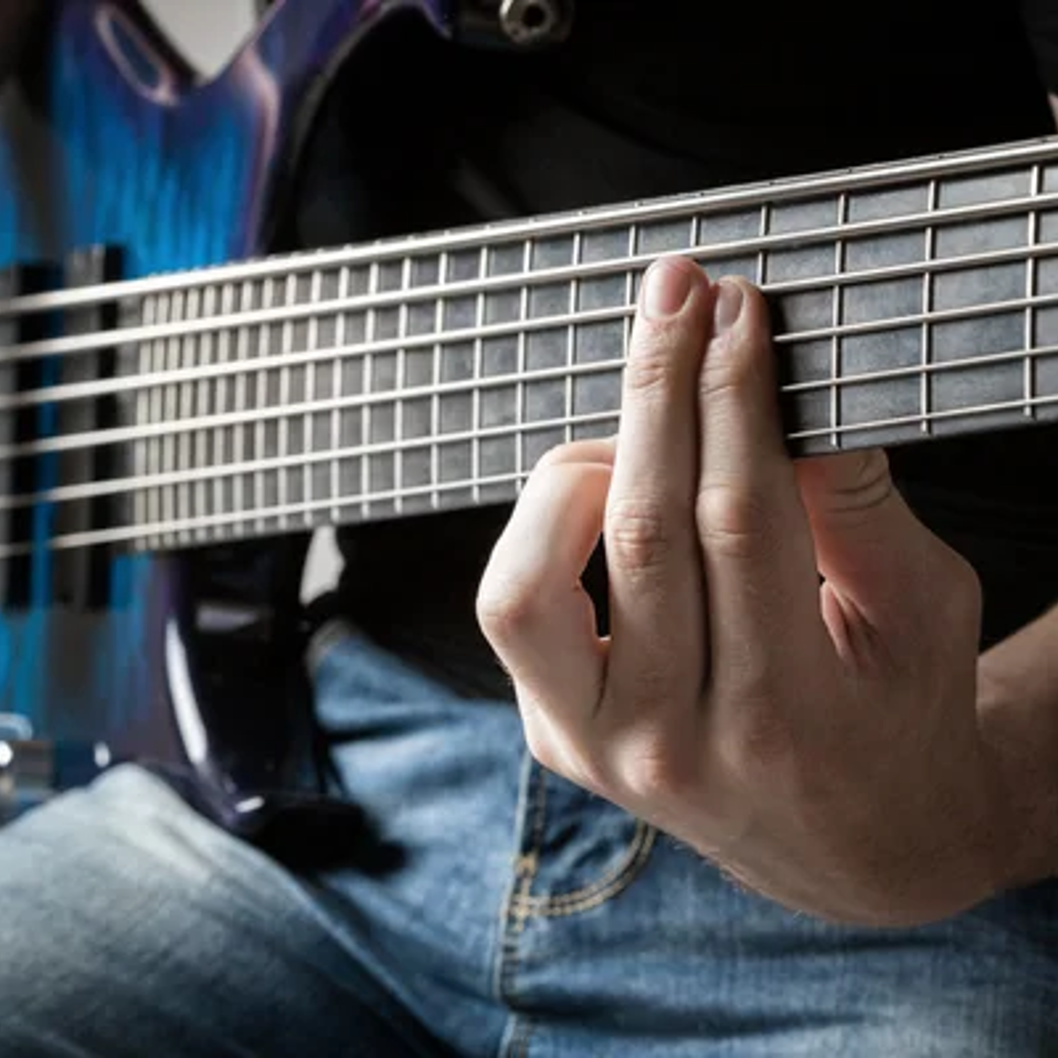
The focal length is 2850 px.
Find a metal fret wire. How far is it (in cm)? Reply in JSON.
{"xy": [477, 368], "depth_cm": 75.2}
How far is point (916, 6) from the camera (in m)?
0.82
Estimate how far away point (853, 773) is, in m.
0.70
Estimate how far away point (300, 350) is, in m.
0.83
